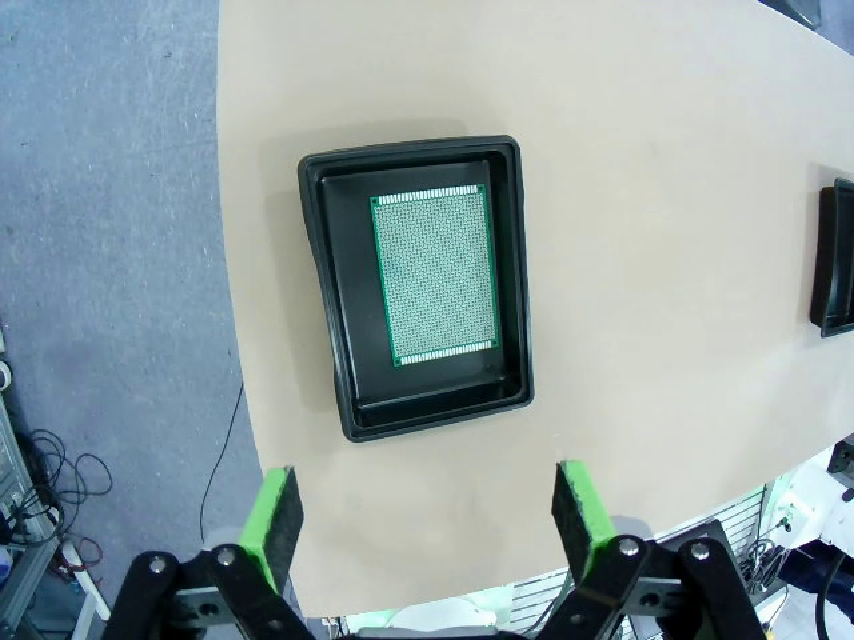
Query: check: width of the black ESD tray @ <387, 399> < 0.3 m? (yes/no)
Result: Yes.
Query: How far into the scene is the black ESD tray @ <387, 399>, counting from the camera?
Result: 0.345 m.
